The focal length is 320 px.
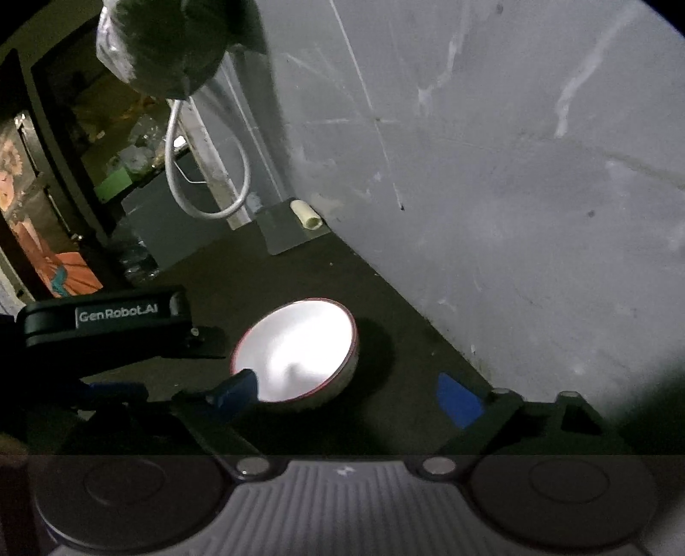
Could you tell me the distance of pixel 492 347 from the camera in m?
0.149

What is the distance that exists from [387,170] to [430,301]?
0.087m

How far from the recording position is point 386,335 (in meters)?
0.217

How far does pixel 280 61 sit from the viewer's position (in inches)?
8.06

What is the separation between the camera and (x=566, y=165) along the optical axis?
59 millimetres

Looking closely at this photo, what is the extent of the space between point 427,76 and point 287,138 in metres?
0.299

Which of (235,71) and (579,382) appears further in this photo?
(235,71)

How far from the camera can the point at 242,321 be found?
28.6 cm

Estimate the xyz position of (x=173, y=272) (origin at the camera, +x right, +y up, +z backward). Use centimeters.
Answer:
(-27.8, 3.9, -45.5)

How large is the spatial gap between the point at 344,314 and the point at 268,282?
0.536 feet

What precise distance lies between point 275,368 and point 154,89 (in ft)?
1.307

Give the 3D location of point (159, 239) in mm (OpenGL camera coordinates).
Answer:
(-686, 211, -1006)

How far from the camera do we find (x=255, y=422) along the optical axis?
0.193 metres

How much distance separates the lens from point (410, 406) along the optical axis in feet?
0.555

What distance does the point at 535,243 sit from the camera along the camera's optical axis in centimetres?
8.6

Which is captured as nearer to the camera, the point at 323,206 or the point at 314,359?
the point at 314,359

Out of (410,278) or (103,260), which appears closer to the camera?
(410,278)

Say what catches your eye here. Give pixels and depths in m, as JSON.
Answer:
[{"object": "scuffed grey wall", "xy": [492, 171], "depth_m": 0.088}, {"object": "white bowl", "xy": [299, 350], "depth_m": 0.199}, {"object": "dark table", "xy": [257, 273], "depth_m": 0.350}]
